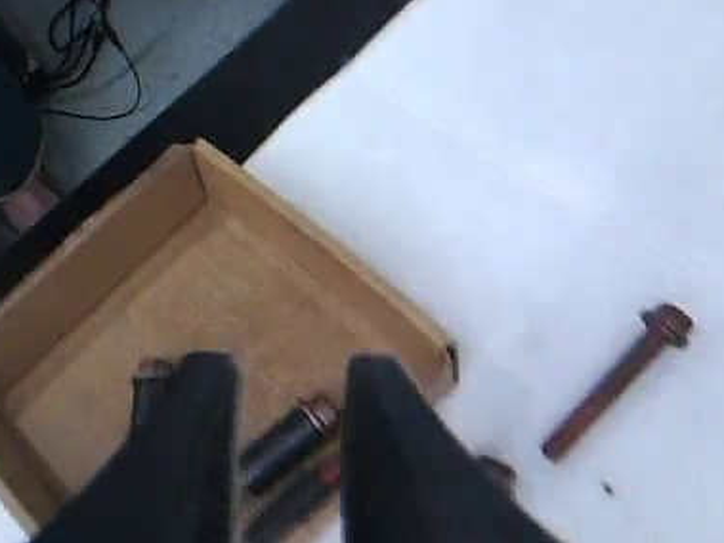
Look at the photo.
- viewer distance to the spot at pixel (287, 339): 40 cm
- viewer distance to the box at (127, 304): 42 cm
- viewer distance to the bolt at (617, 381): 36 cm
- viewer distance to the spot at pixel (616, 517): 35 cm
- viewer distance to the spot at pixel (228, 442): 10 cm
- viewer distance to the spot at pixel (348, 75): 46 cm
